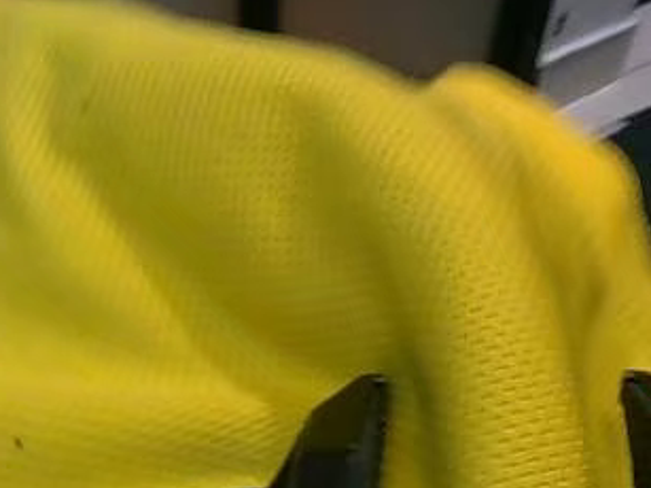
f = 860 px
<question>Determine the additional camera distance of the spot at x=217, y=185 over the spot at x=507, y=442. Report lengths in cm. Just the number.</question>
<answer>3.5</answer>
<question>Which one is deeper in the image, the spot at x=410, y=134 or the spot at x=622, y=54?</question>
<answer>spot at x=622, y=54</answer>
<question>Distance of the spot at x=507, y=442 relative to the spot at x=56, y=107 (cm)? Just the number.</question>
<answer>8.8</answer>
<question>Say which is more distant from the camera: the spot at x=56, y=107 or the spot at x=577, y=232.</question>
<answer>spot at x=56, y=107</answer>
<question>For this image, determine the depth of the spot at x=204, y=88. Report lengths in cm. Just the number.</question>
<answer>12.4</answer>
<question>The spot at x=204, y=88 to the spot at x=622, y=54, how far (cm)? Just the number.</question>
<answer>117.2</answer>
